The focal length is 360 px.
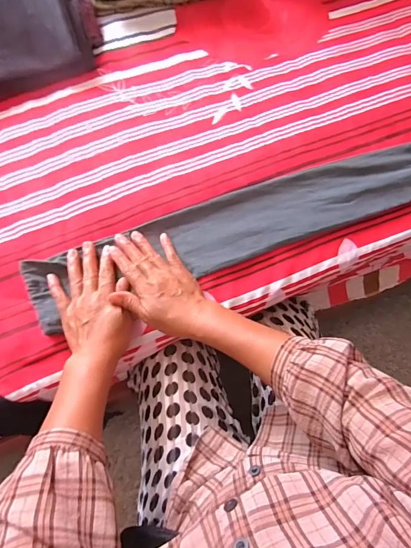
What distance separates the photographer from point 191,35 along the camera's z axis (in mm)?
690

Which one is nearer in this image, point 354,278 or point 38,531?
point 38,531

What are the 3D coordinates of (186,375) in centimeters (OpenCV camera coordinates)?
(-2.5, 15.2, 51.3)

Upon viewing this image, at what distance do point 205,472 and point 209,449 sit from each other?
31mm

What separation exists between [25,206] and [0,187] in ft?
0.162

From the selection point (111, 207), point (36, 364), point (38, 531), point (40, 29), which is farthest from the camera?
point (40, 29)

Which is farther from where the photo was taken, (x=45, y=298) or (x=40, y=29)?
(x=40, y=29)

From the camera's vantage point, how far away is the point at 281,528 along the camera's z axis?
234 mm

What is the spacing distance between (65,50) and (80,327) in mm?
451

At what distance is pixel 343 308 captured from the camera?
3.091 ft

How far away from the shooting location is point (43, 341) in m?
0.530

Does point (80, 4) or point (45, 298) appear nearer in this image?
point (45, 298)

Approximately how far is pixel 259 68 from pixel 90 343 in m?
0.535

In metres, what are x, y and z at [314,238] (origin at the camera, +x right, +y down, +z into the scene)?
(0.167, -0.048, 0.529)

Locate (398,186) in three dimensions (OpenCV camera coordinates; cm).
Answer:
(30.7, -13.5, 54.8)

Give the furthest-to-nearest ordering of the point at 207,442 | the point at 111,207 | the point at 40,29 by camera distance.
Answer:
1. the point at 40,29
2. the point at 111,207
3. the point at 207,442

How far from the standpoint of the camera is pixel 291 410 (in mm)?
370

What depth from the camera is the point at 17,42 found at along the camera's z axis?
0.653 meters

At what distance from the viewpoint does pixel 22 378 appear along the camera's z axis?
0.517 m

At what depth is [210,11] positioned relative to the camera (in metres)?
0.710

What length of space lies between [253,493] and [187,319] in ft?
0.772

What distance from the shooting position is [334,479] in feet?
0.861

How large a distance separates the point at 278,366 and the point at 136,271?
24.4 centimetres
